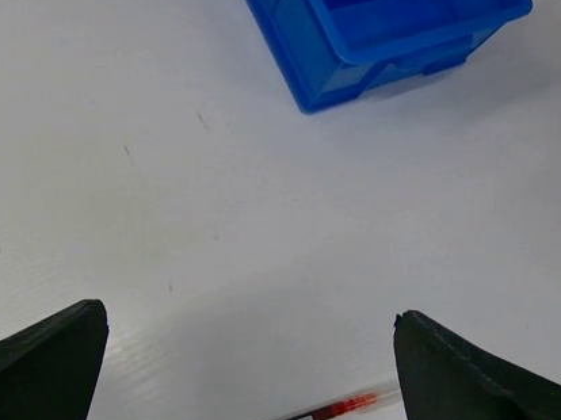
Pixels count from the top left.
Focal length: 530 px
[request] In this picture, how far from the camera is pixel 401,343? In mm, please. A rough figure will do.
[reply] approximately 139 mm
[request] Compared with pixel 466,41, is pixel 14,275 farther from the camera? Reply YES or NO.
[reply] NO
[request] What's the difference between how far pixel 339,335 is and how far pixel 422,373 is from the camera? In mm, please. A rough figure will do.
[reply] approximately 278 mm
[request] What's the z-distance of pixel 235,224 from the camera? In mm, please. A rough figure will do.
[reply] approximately 399 mm
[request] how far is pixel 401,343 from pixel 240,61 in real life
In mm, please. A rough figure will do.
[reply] approximately 351 mm
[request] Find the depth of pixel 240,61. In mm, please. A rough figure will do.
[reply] approximately 446 mm
